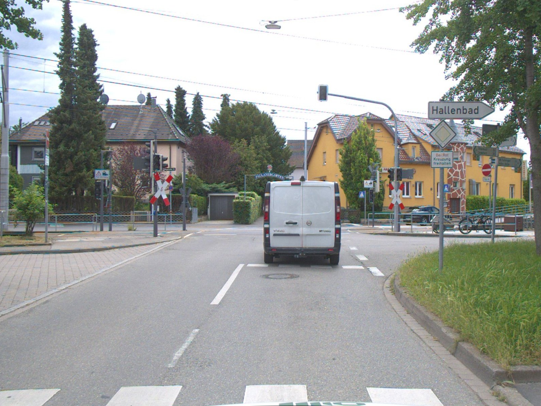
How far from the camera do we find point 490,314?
535 centimetres

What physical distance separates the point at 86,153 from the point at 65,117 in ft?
9.23

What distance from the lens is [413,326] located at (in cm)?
678

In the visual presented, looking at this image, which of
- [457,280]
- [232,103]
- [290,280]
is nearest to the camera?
[457,280]

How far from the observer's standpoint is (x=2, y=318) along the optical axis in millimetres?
7681

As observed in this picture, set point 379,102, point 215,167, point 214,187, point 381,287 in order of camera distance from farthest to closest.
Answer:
1. point 215,167
2. point 214,187
3. point 379,102
4. point 381,287

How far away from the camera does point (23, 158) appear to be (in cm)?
5703

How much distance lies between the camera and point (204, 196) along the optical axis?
5019 centimetres

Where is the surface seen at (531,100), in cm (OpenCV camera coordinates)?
(555, -208, 1140)

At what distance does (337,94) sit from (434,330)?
20.1 metres

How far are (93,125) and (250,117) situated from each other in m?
26.0

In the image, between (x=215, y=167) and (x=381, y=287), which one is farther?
(x=215, y=167)

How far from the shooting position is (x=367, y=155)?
5430 centimetres

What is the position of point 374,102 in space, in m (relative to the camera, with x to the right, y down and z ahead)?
(5.09, -4.69, 26.39)

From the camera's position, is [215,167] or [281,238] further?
[215,167]

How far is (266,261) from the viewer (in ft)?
42.4

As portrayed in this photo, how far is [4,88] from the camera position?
29.9 meters

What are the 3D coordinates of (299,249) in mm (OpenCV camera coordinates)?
(655, 1004, 12275)

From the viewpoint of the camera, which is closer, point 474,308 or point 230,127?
point 474,308

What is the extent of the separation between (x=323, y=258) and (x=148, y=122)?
47.0 meters

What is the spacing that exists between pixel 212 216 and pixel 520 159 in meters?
37.9

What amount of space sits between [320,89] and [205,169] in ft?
106

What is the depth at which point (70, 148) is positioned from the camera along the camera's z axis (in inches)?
1616
